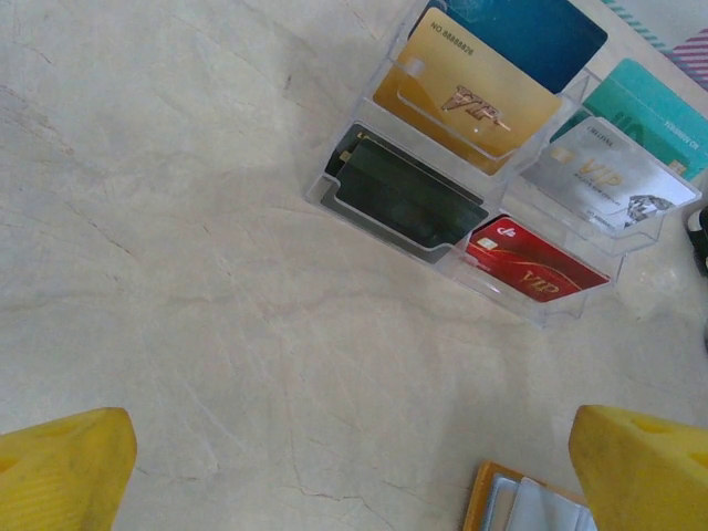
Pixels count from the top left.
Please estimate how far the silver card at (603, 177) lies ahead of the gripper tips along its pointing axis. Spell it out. Eighteen centimetres
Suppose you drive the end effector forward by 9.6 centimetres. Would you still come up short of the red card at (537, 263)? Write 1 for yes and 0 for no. 1
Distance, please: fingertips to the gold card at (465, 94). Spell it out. Nineteen centimetres
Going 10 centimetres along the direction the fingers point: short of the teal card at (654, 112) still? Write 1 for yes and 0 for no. 1
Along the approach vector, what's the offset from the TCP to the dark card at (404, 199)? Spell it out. Seventeen centimetres
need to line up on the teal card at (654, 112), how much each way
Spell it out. Right seventeen centimetres and up five centimetres
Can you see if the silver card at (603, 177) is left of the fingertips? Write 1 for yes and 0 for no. 0
